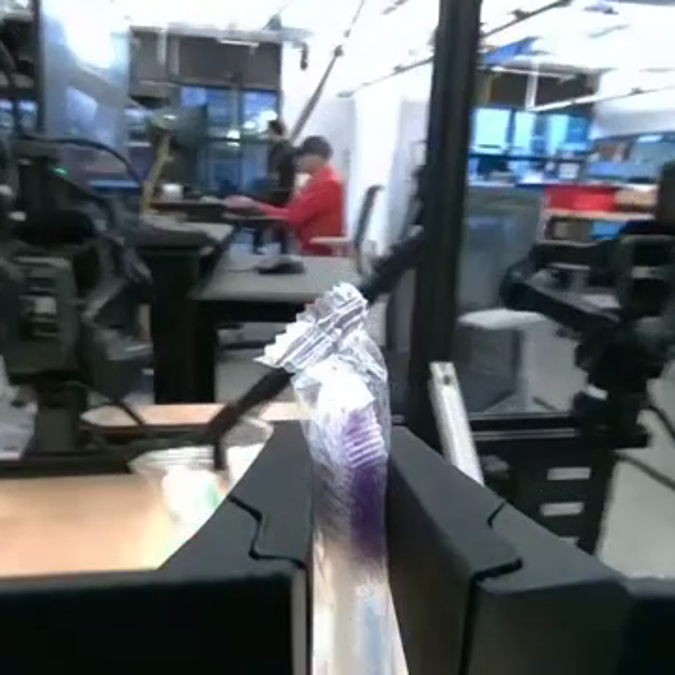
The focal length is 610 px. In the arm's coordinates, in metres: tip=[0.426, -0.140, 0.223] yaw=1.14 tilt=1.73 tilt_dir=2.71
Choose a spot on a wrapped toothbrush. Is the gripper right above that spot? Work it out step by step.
Wrapped toothbrush: pixel (344, 422)
Going straight down, the gripper lands at: (349, 448)
Gap right in the image ≈ -0.002 m
Gap up in the image ≈ -0.005 m, ignoring height (the point only appears above the landing spot because of the viewpoint)
Image right, in the arm's axes = (cos(yaw), sin(yaw)) = (cos(1.14), sin(1.14)) = (0.418, 0.909)
Image up, in the arm's axes = (-sin(yaw), cos(yaw)) = (-0.909, 0.418)
Move = gap right · image right + gap up · image up = -0.002 · (0.418, 0.909) + (-0.005) · (-0.909, 0.418) = (0.004, -0.004) m
New position = tip + move = (0.426, -0.140) + (0.004, -0.004) = (0.430, -0.144) m
Distance to move = √(0.004² + (-0.004)²) = 0.006 m
Lined up (within 0.02 m)? 0.006 < 0.02, so yes
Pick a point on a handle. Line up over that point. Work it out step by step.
Handle: pixel (349, 492)
Going straight down, the gripper lands at: (349, 448)
Gap right in the image ≈ -0.001 m
Gap up in the image ≈ -0.016 m
Image right, in the arm's axes = (cos(yaw), sin(yaw)) = (cos(1.14), sin(1.14)) = (0.418, 0.909)
Image up, in the arm's axes = (-sin(yaw), cos(yaw)) = (-0.909, 0.418)
Move = gap right · image right + gap up · image up = -0.001 · (0.418, 0.909) + (-0.016) · (-0.909, 0.418) = (0.014, -0.008) m
New position = tip + move = (0.426, -0.140) + (0.014, -0.008) = (0.440, -0.148) m
Distance to move = √(0.014² + (-0.008)²) = 0.016 m
Lined up before moving (within 0.02 m)? 0.016 < 0.02, so yes
